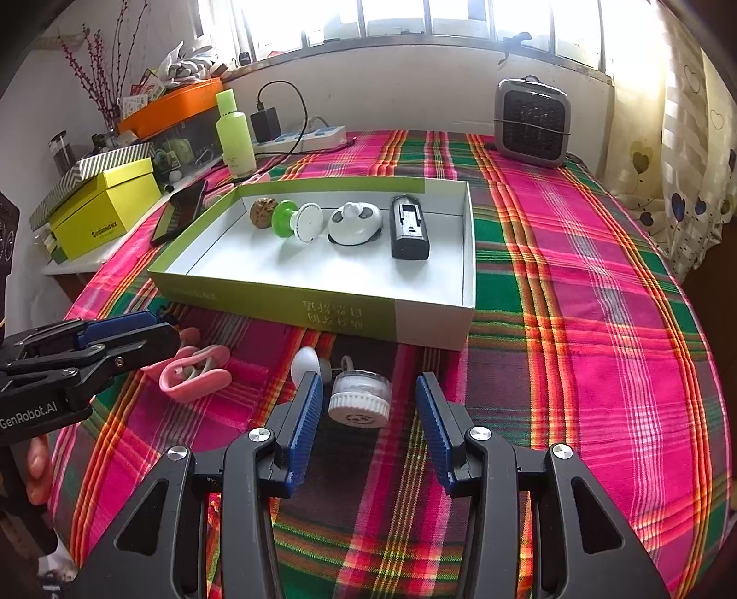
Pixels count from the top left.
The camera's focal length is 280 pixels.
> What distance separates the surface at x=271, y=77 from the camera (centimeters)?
47.9 cm
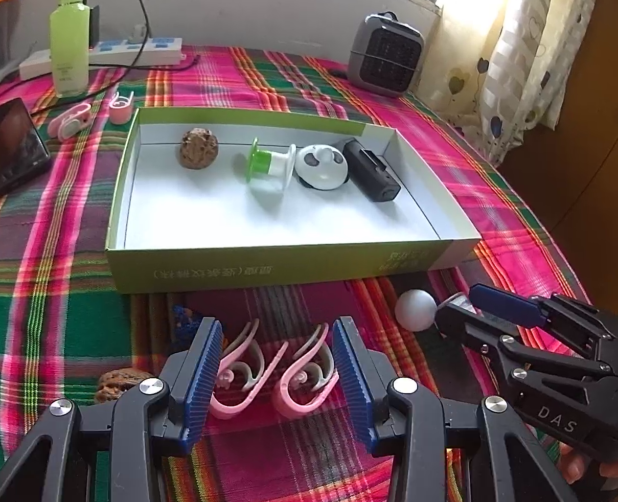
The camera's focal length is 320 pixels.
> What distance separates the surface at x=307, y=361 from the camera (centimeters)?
13.5 cm
